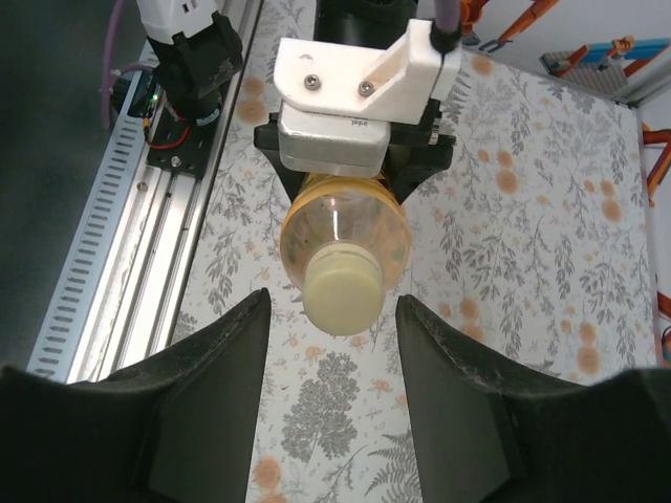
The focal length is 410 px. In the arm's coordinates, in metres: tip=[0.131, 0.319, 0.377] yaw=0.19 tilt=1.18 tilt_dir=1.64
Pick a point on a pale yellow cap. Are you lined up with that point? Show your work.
Pale yellow cap: pixel (343, 293)
Going straight down, the gripper lands at: (332, 302)
Offset right in the picture ≈ 0.003 m
Offset up in the picture ≈ 0.004 m
Picture right, in the arm's axes = (cos(yaw), sin(yaw)) = (cos(0.19), sin(0.19)) = (0.982, 0.189)
Picture up, in the arm's axes = (-sin(yaw), cos(yaw)) = (-0.189, 0.982)
Move = offset right × picture right + offset up × picture up = 0.003 × (0.982, 0.189) + 0.004 × (-0.189, 0.982) = (0.002, 0.004) m
Goal = tip + move = (0.131, 0.319) + (0.002, 0.004) = (0.133, 0.323) m
Length of the move = √(0.002² + 0.004²) = 0.004 m
Lined up (within 0.02 m)? 0.004 < 0.02, so yes
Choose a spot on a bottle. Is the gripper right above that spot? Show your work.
Bottle: pixel (346, 233)
Going straight down, the gripper lands at: (332, 302)
Offset right in the picture ≈ 0.009 m
Offset up in the picture ≈ 0.033 m
Picture right, in the arm's axes = (cos(yaw), sin(yaw)) = (cos(0.19), sin(0.19)) = (0.982, 0.189)
Picture up, in the arm's axes = (-sin(yaw), cos(yaw)) = (-0.189, 0.982)
Move = offset right × picture right + offset up × picture up = 0.009 × (0.982, 0.189) + 0.033 × (-0.189, 0.982) = (0.003, 0.034) m
Goal = tip + move = (0.131, 0.319) + (0.003, 0.034) = (0.134, 0.353) m
Length of the move = √(0.003² + 0.034²) = 0.034 m
Lined up (within 0.02 m)? 0.034 ≥ 0.02, so no
